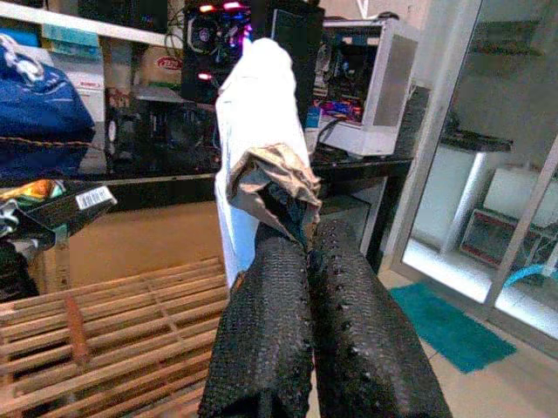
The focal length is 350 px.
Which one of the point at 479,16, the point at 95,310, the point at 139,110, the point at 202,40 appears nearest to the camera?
the point at 95,310

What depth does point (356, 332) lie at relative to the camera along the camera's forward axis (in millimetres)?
59

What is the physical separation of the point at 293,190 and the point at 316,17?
100.0 centimetres

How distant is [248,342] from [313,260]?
1.04 inches

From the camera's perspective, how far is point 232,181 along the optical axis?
0.281 feet

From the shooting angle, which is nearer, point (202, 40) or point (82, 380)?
point (82, 380)

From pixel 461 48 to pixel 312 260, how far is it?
5.249 feet

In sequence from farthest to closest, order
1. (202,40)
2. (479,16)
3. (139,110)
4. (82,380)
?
1. (479,16)
2. (202,40)
3. (139,110)
4. (82,380)

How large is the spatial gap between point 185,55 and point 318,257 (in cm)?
125.9

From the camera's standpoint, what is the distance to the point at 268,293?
64 mm

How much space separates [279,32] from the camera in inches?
35.03

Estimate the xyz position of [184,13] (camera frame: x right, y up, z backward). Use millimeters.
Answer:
(-300, 620, -1101)

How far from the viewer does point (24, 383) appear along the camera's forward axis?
516 millimetres

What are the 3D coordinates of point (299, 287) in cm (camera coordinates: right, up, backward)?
(0.4, -1.5, -6.7)

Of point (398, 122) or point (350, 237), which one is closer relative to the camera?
point (350, 237)

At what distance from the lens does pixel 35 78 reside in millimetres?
896

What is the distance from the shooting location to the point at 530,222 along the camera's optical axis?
4.318 ft

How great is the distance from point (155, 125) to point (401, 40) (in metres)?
0.787

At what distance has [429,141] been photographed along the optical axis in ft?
4.895

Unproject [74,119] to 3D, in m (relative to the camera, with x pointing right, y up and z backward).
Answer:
(-0.564, 0.244, -0.957)

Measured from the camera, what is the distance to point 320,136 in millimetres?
1250

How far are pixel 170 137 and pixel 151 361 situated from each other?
596 millimetres

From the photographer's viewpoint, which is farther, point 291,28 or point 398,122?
point 398,122
